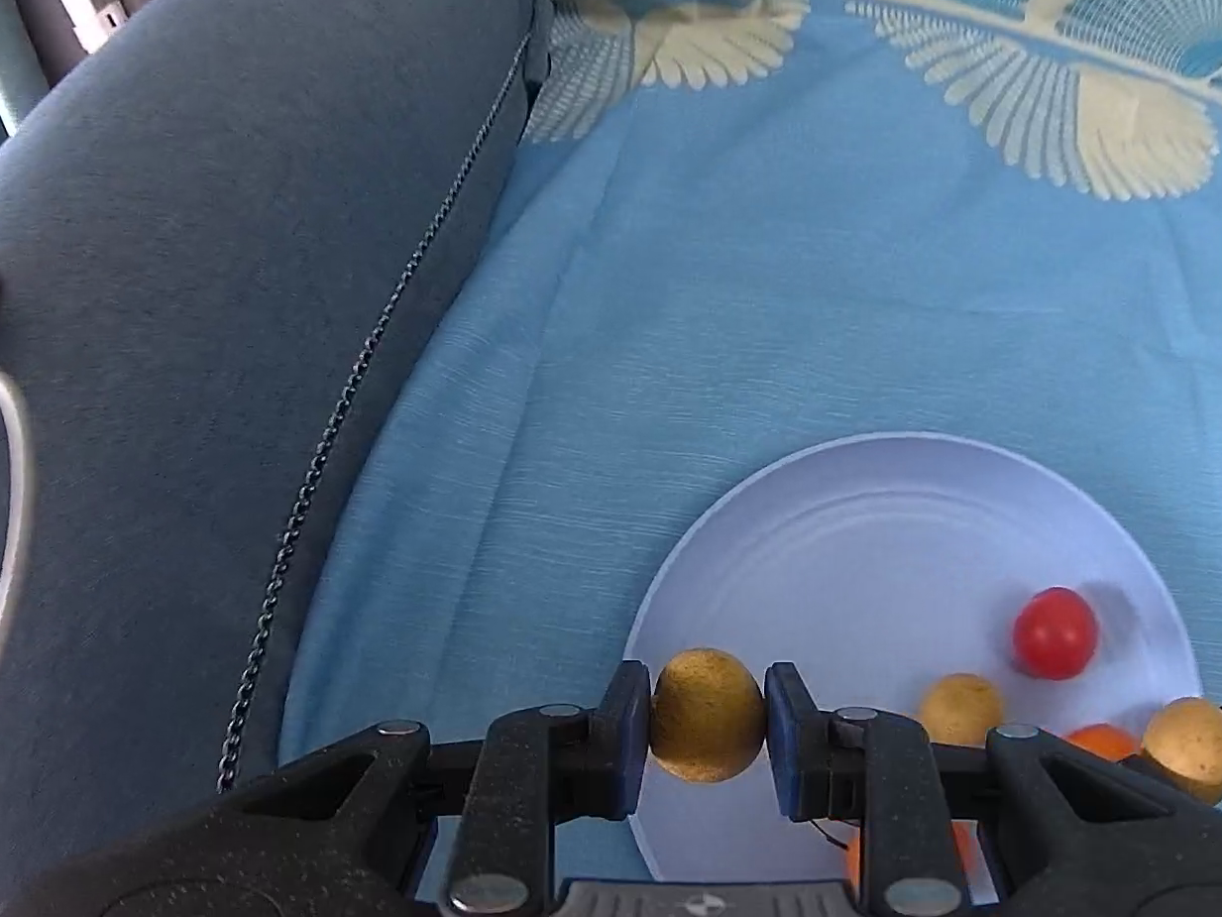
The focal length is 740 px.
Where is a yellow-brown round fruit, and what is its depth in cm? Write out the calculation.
Pixel: (707, 717)
Opposite edges: (708, 648), (708, 782)
Size in pixels = 782 − 648 = 134 px
Real size ≈ 2.5 cm
Distance = focal length × real size / size in pixels = 740 × 2.5 / 134 = 13.8 cm
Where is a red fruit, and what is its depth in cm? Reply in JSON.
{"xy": [1054, 632], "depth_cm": 22.6}
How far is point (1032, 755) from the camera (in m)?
0.087
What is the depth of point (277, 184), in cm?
20.6
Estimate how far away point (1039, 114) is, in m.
0.367
